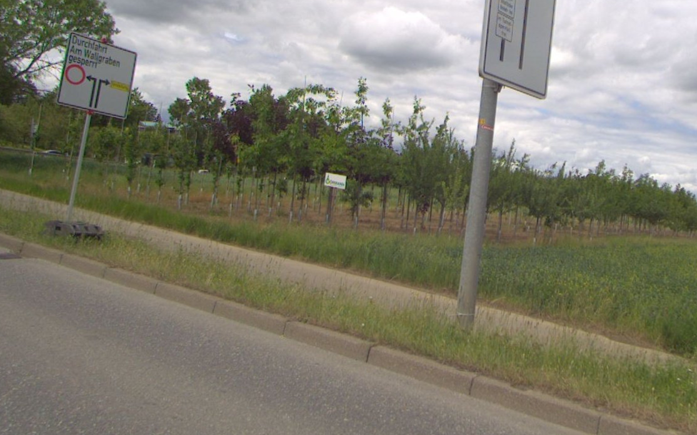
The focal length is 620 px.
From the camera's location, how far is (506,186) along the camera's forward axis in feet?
103

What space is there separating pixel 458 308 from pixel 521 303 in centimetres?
151

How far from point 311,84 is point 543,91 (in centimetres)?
1805

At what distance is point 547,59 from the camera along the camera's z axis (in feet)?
20.8

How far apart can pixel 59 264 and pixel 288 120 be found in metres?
19.1

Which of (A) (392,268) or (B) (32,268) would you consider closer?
(B) (32,268)

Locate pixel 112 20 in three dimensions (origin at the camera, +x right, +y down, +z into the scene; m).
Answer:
(-14.16, -11.64, 40.32)

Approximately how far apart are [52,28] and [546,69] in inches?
1571

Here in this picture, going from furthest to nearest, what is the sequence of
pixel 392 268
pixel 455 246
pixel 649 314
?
pixel 455 246 → pixel 392 268 → pixel 649 314

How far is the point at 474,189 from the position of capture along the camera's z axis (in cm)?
2815

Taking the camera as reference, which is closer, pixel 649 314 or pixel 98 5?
pixel 649 314

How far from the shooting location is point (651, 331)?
10.8 m

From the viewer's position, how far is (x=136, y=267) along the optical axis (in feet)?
25.9

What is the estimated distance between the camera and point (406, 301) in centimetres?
1223

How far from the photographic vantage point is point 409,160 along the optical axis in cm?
2517

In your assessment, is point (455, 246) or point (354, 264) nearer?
point (354, 264)

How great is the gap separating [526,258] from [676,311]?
8.78 m

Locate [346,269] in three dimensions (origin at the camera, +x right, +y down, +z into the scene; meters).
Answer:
(0.01, 1.24, 15.73)

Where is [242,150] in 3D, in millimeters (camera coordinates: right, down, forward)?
(-4113, -2585, 25634)

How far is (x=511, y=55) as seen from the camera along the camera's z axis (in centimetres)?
592

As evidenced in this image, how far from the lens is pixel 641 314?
36.9ft

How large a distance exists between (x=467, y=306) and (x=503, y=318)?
113cm

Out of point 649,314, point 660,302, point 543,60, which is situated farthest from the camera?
point 660,302
